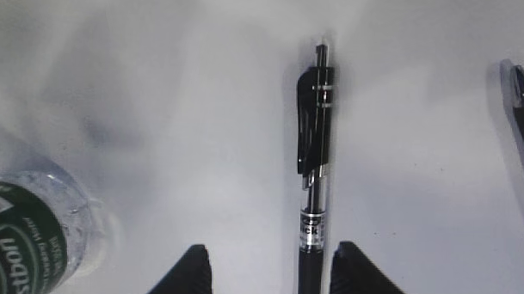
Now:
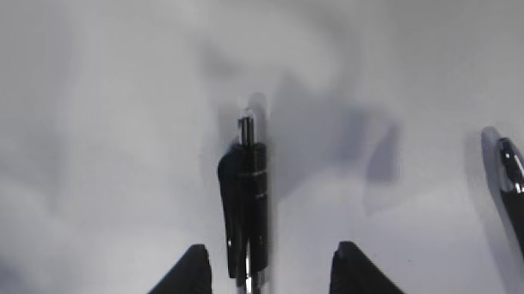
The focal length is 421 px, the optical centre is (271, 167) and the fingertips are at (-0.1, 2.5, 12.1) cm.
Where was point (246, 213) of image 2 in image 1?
[316, 118]
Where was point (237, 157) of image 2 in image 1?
[312, 74]
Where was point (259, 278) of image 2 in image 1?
[320, 171]
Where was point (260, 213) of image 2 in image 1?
[326, 119]
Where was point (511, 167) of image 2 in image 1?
[521, 87]
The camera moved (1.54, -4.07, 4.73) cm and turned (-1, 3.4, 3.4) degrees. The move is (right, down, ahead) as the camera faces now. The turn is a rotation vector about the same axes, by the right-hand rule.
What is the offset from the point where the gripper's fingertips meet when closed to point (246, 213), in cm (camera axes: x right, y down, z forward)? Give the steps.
In image 1: (316, 118)
Lens distortion: small
Corrected for the turn = (316, 118) rotated by (1, -3.4, -3.4) degrees = (288, 109)
Disparity in y = 109 - 213 = -104 px
Pixels from centre = 109 - 167 = -58 px
Depth = (focal length * move down - pixels from centre * move ahead) / disparity = (421 * (-4.07) - (-58) * 4.73) / (-104) = (-1713.47 - (-274.34)) / (-104) = -1439.13 / (-104) = 13.8 cm
Right of the camera = (x - centre x) * depth / focal length = (246 - 271) * 13.8 / 421 = -0.8 cm
Down from the camera = (y - centre y) * depth / focal length = (213 - 167) * 13.8 / 421 = 1.5 cm
From the fingertips = (right, down, depth) - fingertips = (-0.8, 1.5, 13.8) - (-0.1, 2.5, 12.1) = (-0.7, -1.0, 1.7) cm
Is that point where the fingertips would close? no
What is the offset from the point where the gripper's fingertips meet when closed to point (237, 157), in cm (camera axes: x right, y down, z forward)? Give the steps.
In image 1: (312, 74)
Lens distortion: small
Corrected for the turn = (312, 74) rotated by (1, -3.4, -3.4) degrees = (281, 65)
Disparity in y = 65 - 157 = -92 px
Pixels from centre = 65 - 167 = -102 px
Depth = (focal length * move down - pixels from centre * move ahead) / disparity = (421 * (-4.07) - (-102) * 4.73) / (-92) = (-1713.47 - (-482.46)) / (-92) = -1231.01 / (-92) = 13.4 cm
Right of the camera = (x - centre x) * depth / focal length = (237 - 271) * 13.4 / 421 = -1.1 cm
Down from the camera = (y - centre y) * depth / focal length = (157 - 167) * 13.4 / 421 = -0.3 cm
From the fingertips = (right, down, depth) - fingertips = (-1.1, -0.3, 13.4) - (-0.1, 2.5, 12.1) = (-1.0, -2.8, 1.3) cm
Is that point where the fingertips would close? no
